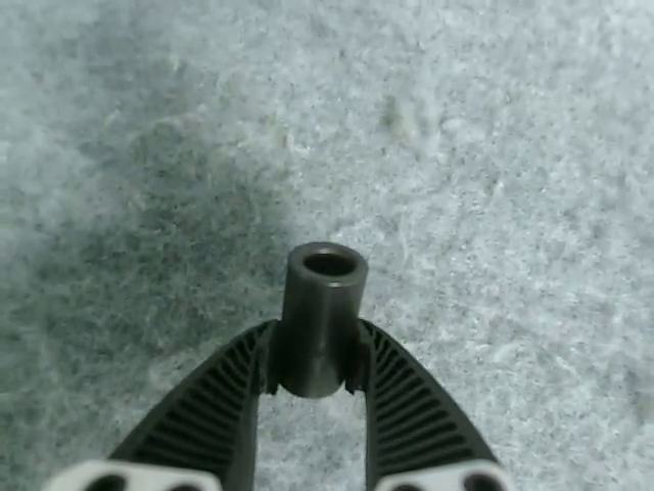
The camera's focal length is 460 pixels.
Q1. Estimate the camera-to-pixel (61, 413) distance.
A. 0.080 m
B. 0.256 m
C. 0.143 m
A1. C

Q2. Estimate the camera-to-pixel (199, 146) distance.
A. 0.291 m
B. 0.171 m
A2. B

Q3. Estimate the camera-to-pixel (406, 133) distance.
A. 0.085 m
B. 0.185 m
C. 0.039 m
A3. B

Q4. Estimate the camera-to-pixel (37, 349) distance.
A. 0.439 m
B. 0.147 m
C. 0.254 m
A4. B

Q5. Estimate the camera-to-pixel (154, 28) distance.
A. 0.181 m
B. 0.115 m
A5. A

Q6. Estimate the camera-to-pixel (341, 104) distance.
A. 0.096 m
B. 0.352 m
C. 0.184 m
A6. C

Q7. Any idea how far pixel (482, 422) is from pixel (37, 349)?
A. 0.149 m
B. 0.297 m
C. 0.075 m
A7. A

